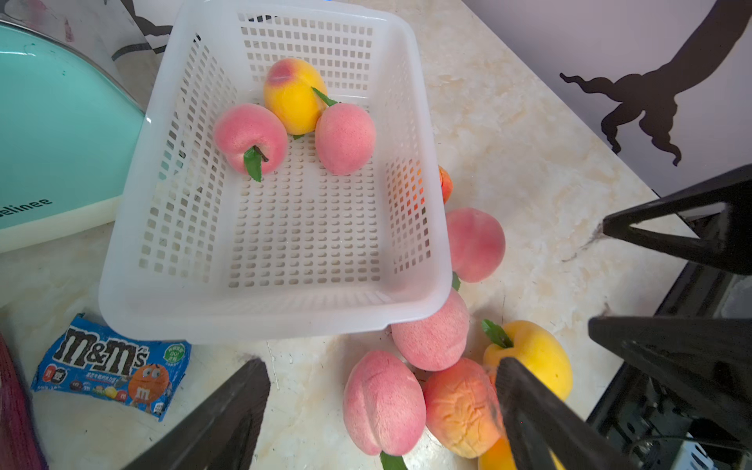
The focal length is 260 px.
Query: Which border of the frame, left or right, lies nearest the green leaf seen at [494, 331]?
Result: right
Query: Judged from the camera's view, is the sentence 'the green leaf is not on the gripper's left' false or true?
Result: true
